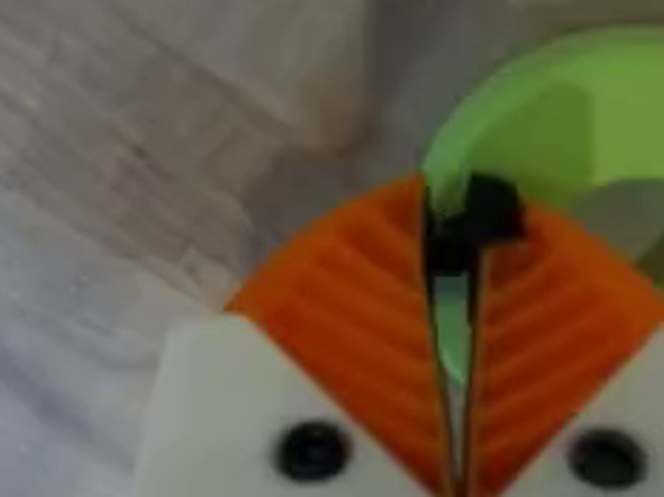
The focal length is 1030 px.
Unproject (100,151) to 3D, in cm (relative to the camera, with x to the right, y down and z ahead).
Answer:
(-4.7, -2.0, 21.8)

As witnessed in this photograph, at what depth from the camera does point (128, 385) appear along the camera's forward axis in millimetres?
240

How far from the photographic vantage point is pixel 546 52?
0.20 m

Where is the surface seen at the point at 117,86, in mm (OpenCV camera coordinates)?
(-43, -33, 212)

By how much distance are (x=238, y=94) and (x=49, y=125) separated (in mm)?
39

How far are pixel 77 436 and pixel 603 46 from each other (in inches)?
5.76

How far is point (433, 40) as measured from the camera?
206 mm

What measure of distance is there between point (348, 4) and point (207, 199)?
0.05m

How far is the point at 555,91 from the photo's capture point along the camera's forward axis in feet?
0.66

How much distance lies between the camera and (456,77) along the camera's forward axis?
0.684 feet

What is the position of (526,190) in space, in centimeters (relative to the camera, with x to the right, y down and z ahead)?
(3.9, -1.2, 20.5)

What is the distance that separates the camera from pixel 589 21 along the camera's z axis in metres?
0.20

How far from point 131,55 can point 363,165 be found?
0.168ft

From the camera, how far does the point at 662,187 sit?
21.6 cm

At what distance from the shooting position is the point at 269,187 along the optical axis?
0.22 meters

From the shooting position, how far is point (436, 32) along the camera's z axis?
0.20 m
